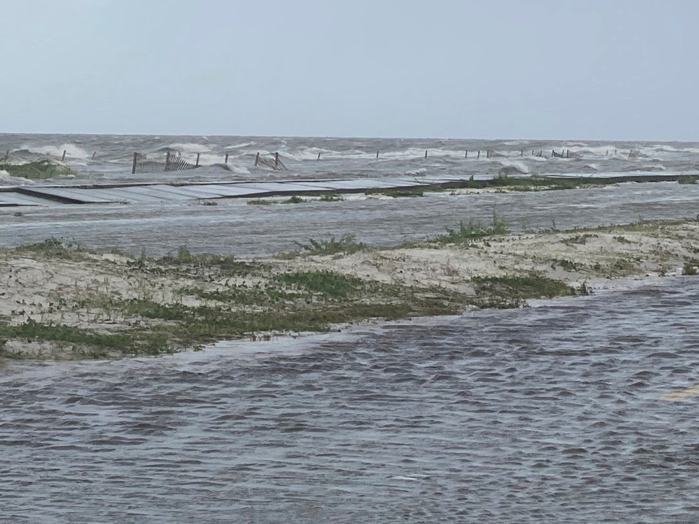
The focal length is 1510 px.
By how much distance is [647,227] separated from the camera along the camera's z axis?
28474 millimetres

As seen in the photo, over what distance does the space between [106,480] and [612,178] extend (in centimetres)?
6375

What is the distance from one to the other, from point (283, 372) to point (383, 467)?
3876 millimetres

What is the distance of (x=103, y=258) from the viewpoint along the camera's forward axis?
63.7 feet

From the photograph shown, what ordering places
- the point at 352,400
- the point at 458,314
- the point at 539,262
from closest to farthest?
the point at 352,400 < the point at 458,314 < the point at 539,262

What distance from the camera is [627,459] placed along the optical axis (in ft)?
28.5

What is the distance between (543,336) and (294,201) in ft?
116

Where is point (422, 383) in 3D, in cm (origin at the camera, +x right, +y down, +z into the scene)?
(57, 95, 1181)

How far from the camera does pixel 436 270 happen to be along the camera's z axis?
20127 millimetres

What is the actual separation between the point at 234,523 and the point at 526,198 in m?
45.8

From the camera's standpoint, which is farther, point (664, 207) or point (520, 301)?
point (664, 207)

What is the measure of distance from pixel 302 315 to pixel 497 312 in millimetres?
2435

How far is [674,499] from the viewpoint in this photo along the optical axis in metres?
7.66

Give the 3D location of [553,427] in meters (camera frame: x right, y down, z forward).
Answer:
(1.32, 1.08, 9.74)

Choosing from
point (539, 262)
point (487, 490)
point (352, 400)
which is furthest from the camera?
point (539, 262)

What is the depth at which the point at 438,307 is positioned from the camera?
681 inches

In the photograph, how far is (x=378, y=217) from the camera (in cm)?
4040

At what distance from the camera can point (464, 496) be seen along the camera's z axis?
25.7 feet

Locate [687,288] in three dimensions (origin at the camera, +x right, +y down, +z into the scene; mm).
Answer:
(4364, 350, 19287)

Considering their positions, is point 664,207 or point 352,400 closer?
point 352,400

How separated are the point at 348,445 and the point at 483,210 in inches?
1372

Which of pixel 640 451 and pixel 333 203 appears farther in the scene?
pixel 333 203

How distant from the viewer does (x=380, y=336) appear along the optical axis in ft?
48.7
